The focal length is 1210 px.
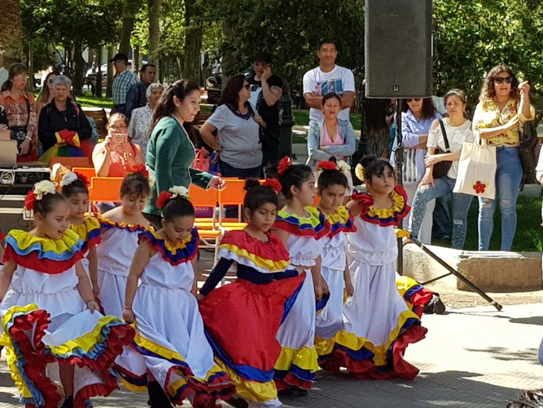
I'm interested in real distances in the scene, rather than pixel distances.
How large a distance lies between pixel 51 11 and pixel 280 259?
42681 mm

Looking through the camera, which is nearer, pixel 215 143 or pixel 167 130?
pixel 167 130

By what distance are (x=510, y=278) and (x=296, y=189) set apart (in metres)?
4.33

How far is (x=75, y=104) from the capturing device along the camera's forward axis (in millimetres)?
12969

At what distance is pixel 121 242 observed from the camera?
7.73m

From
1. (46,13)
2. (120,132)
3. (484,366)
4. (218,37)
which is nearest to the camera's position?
(484,366)

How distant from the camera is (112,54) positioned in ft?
222

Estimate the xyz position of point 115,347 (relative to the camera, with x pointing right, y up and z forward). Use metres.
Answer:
(-0.83, -0.76, 6.42)

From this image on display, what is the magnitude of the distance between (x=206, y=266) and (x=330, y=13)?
571cm

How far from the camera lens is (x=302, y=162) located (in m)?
19.7

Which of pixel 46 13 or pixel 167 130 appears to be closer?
pixel 167 130

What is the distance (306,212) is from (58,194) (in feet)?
5.66

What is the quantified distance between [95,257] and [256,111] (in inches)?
248

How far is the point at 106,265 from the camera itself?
306 inches

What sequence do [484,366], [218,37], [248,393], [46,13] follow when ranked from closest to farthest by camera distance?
[248,393], [484,366], [218,37], [46,13]

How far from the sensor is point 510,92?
38.1 feet

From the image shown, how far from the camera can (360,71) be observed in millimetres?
17160

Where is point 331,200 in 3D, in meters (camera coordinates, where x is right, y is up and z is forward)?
(0.40, 0.02, 8.04)

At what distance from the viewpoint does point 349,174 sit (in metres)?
10.0

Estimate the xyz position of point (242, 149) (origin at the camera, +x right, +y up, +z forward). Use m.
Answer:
(-0.30, 0.56, 12.52)

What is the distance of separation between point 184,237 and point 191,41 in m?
24.0

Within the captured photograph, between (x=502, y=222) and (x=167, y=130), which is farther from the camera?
(x=502, y=222)

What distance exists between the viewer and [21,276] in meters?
6.78
